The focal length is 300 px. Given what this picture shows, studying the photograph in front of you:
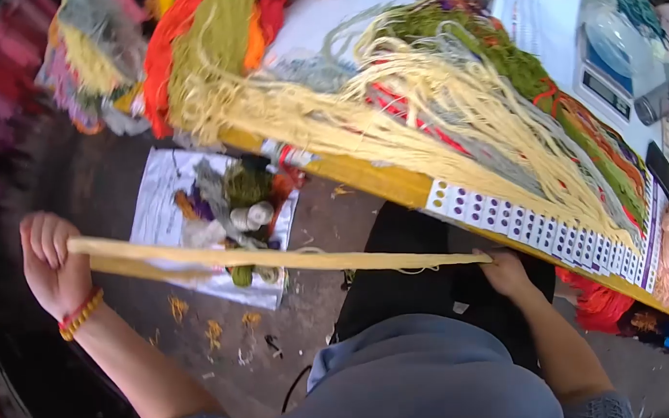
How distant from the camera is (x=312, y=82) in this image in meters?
0.421

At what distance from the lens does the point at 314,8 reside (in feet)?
1.486

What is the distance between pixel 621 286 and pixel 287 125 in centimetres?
61.8

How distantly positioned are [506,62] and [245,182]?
0.909 metres

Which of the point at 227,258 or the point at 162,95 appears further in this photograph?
the point at 162,95

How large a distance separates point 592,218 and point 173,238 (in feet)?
4.211

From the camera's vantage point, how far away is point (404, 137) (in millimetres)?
378

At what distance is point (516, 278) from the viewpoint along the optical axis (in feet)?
1.228

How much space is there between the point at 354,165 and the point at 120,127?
583 mm

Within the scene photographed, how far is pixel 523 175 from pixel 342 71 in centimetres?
31.2

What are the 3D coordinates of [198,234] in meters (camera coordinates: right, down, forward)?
(-0.508, 0.088, 1.023)

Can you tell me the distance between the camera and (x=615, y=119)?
357mm

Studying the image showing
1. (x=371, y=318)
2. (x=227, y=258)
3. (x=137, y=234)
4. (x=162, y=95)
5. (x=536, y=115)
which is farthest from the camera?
(x=137, y=234)

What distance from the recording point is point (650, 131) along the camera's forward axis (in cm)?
35.6

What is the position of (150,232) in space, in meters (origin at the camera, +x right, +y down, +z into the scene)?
(-0.766, 0.089, 1.062)

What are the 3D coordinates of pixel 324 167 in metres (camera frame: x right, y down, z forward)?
(-0.013, -0.055, 0.399)

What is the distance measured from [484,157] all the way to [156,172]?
4.038 feet

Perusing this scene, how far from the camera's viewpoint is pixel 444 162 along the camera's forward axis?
1.211 feet

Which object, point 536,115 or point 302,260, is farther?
point 536,115

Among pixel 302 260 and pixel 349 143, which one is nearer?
pixel 302 260

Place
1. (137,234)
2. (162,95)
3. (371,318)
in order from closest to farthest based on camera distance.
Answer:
(162,95) → (371,318) → (137,234)

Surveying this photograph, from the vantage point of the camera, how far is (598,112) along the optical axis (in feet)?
1.206

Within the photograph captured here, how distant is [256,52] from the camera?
423 mm
